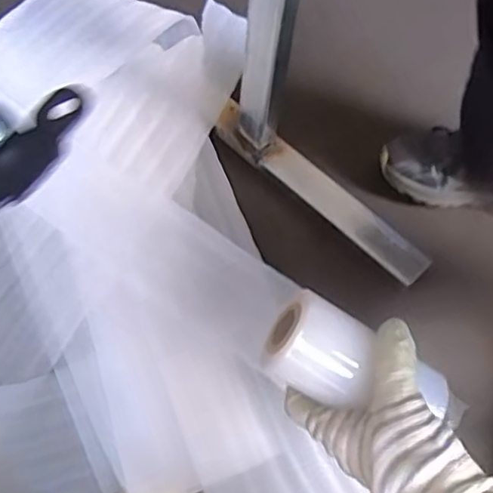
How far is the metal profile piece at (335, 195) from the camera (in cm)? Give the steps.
Endpoints: (220, 114), (421, 275)
Real span ≈ 35.8 cm
Span in the image = √((421 - 220)² + (275 - 114)²) = 258 px
Focal length ≈ 600 px
Distance = focal length × real span / span in the image = 600 × 35.8 / 258 = 83.3 cm
